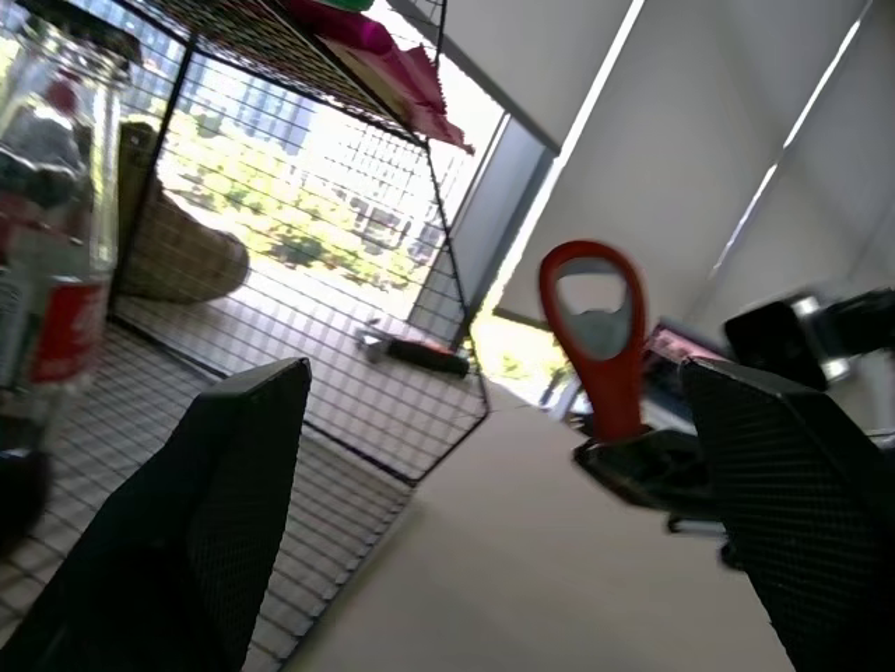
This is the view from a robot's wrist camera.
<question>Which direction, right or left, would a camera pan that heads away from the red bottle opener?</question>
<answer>left</answer>
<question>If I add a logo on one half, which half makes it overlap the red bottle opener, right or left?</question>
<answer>right</answer>
